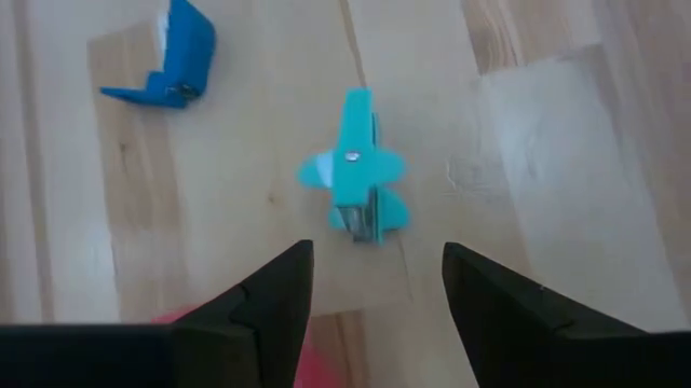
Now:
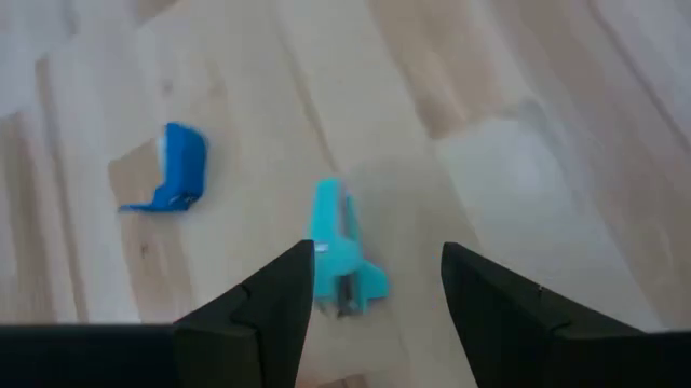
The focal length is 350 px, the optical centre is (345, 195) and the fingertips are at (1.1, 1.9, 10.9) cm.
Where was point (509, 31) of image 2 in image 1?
out of view
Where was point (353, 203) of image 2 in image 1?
[380, 124]
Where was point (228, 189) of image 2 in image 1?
[232, 90]
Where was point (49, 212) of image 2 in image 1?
[7, 85]
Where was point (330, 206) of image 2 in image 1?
[369, 113]
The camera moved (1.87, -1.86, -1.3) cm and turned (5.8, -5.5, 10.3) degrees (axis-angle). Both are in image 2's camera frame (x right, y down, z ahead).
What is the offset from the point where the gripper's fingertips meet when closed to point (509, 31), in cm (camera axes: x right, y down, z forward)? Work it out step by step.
In image 1: out of view, so can't triangulate
Estimated depth ≈ 13.0 cm
Right of the camera ≈ 6.2 cm
Down from the camera ≈ -6.2 cm
Offset = (right, down, depth) - fingertips = (6.2, -6.2, 13.0) - (1.1, 1.9, 10.9) = (5.1, -8.1, 2.1) cm
Would closing now pinch that exact spot? no
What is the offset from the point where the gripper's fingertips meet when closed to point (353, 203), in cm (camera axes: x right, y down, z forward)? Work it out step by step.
In image 1: (380, 124)
Lens distortion: small
Without the rotation = (380, 124) rotated by (-5.8, 5.5, -10.3) degrees = (403, 151)
Parallax in y = 151 - 203 = -52 px
Pixels from centre = 151 - 195 = -44 px
Depth = (focal length × move down - pixels from centre × move ahead) / parallax = (350 × (-1.86) - (-44) × (-1.3)) / (-52) = (-651 - 57.2) / (-52) = -708.2 / (-52) = 13.6 cm
Right of the camera = (x - centre x) × depth / focal length = (353 - 345) × 13.6 / 350 = 0.3 cm
Down from the camera = (y - centre y) × depth / focal length = (203 - 195) × 13.6 / 350 = 0.3 cm
Offset = (right, down, depth) - fingertips = (0.3, 0.3, 13.6) - (1.1, 1.9, 10.9) = (-0.8, -1.6, 2.7) cm
Would closing now pinch that exact spot? no
